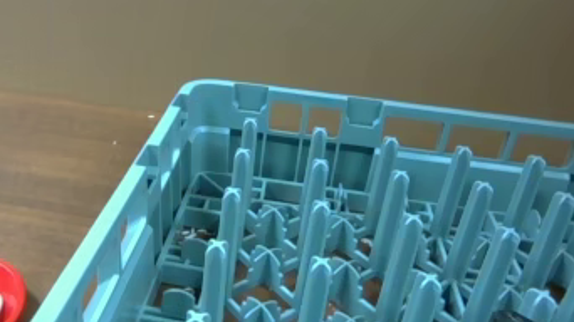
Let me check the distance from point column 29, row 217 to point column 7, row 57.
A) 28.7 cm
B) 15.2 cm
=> A) 28.7 cm
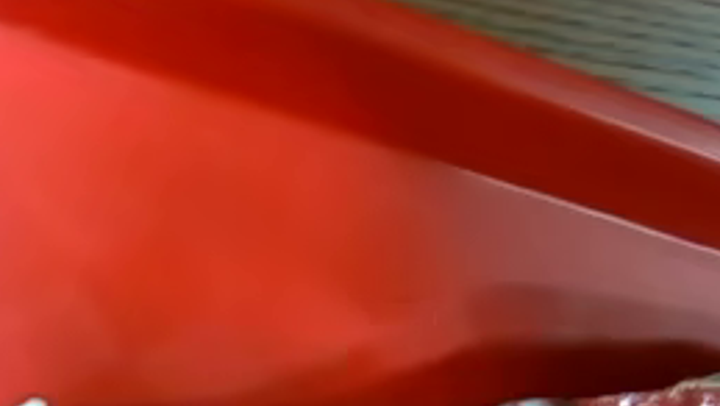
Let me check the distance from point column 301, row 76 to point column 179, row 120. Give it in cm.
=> 1.5 cm
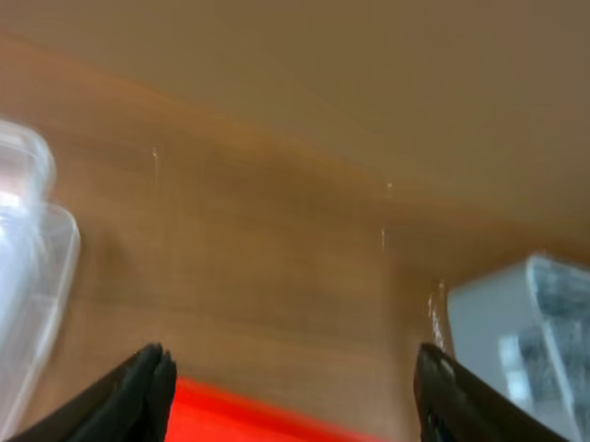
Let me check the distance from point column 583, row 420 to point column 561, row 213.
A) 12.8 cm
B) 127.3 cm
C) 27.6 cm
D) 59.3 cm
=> C) 27.6 cm
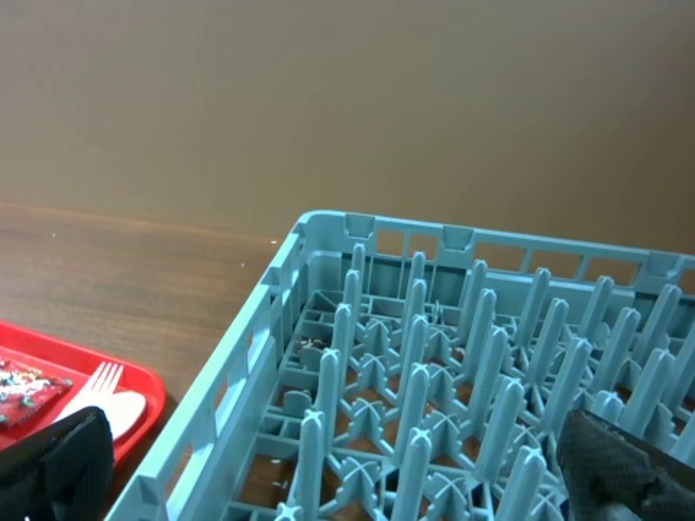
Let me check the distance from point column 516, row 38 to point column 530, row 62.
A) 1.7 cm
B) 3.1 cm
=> B) 3.1 cm
